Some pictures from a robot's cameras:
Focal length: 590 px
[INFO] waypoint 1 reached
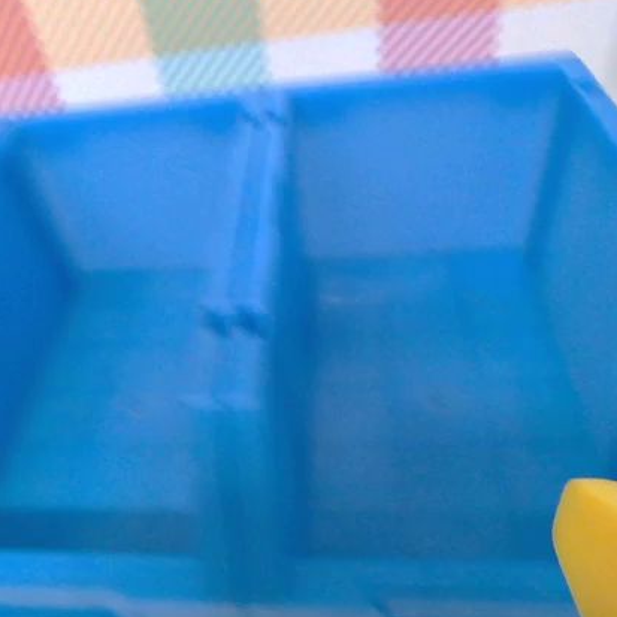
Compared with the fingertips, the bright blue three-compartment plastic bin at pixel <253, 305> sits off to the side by 0.2 cm to the left.
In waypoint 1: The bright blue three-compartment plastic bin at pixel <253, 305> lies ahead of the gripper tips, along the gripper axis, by 10.2 cm.
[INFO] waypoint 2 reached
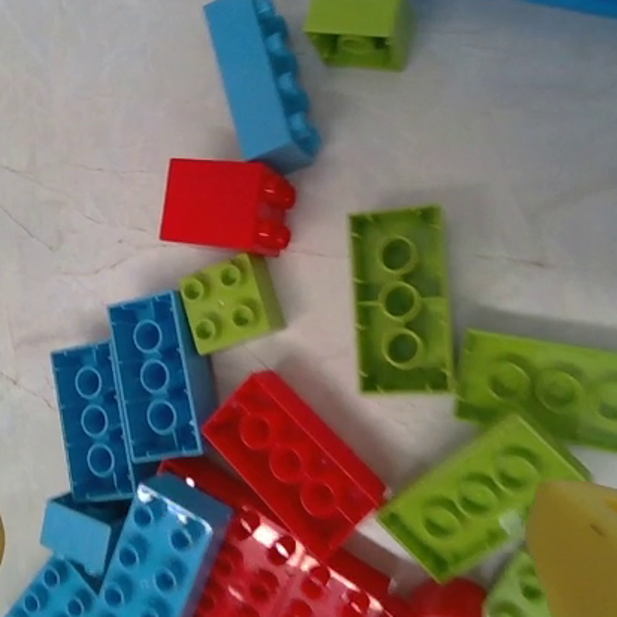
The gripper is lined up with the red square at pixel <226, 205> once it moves 1.2 cm to the left and 0.6 cm up.
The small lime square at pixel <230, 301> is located 13.6 cm from the end effector's fingertips.
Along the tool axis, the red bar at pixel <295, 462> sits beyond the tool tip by 9.6 cm.
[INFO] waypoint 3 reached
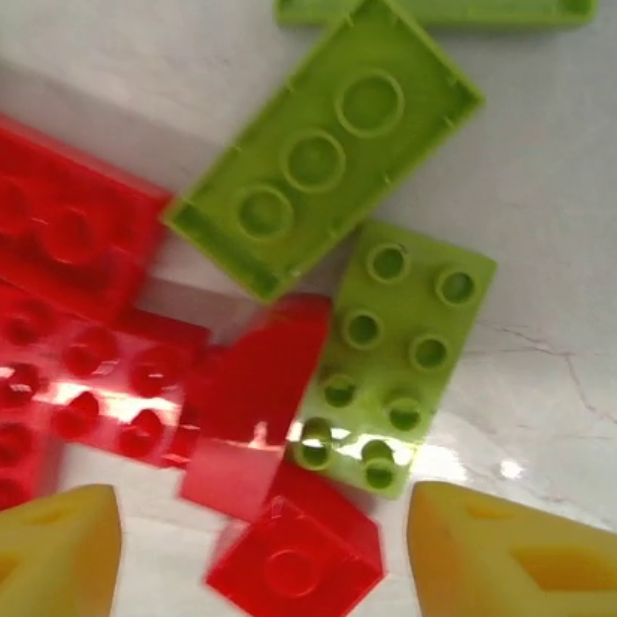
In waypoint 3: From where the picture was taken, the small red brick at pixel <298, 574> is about 13.7 cm away.
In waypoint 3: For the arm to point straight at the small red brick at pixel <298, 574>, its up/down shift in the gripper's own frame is 4.7 cm down.
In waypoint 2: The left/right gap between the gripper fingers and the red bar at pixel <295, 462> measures 1.3 cm to the right.
